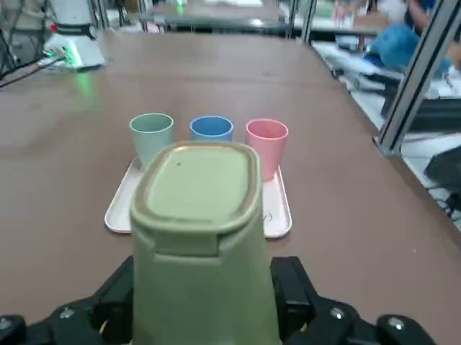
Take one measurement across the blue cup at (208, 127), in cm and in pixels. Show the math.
Actual size ≈ 7.9 cm
Edges: (190, 127), (232, 128)
Size in the image = sqrt((232 - 190)^2 + (128 - 127)^2) = 42 px
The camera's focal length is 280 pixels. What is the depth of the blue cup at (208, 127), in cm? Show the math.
Distance = focal length * actual size / size in the image = 280 * 7.9 / 42 = 52.7 cm
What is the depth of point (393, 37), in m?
1.127
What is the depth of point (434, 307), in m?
0.362
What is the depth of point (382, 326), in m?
0.088
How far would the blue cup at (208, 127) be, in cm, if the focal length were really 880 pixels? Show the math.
Distance = focal length * actual size / size in the image = 880 * 7.9 / 42 = 165.5 cm
